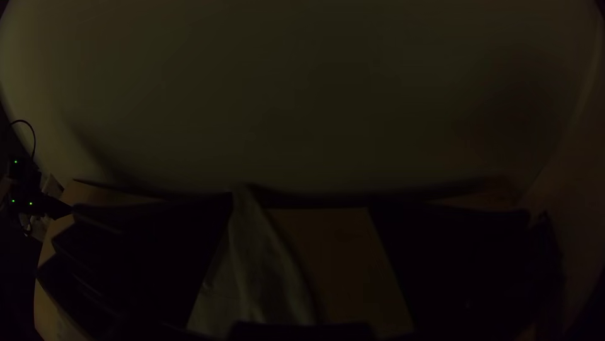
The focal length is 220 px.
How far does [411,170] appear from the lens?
0.270 meters

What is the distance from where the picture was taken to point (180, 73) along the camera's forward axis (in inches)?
7.61

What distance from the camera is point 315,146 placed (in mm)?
250

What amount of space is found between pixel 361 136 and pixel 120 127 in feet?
1.148

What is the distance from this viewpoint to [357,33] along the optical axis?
162mm

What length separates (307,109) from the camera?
218 mm

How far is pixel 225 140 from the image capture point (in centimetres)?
25.2

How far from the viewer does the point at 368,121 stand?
22.2cm

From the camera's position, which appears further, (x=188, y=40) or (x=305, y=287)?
(x=305, y=287)

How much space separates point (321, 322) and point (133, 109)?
356 millimetres

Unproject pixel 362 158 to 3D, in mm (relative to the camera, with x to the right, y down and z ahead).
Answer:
(75, 18, 259)

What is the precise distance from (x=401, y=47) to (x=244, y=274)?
0.309 metres

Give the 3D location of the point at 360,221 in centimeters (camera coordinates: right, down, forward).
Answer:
(8.0, 10.5, 27.4)

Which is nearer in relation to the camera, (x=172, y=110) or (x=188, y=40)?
(x=188, y=40)

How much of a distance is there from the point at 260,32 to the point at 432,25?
0.154 m

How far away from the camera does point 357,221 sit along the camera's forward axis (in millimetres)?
273

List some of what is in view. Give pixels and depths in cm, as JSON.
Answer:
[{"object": "sleeve", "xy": [252, 272], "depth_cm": 23.7}]

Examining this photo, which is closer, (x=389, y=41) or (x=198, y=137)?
(x=389, y=41)
